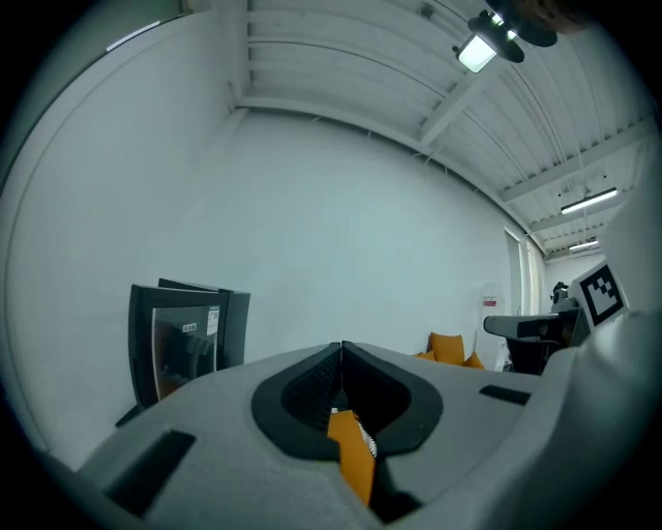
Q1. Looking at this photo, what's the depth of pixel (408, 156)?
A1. 1429 millimetres.

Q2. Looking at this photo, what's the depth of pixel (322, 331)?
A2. 983 millimetres.

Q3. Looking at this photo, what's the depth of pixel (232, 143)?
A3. 1004 millimetres.

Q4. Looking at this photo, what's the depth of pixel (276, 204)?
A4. 1036 millimetres.

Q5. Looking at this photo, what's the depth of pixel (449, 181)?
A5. 1545 millimetres.

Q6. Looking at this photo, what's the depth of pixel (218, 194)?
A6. 940 millimetres.

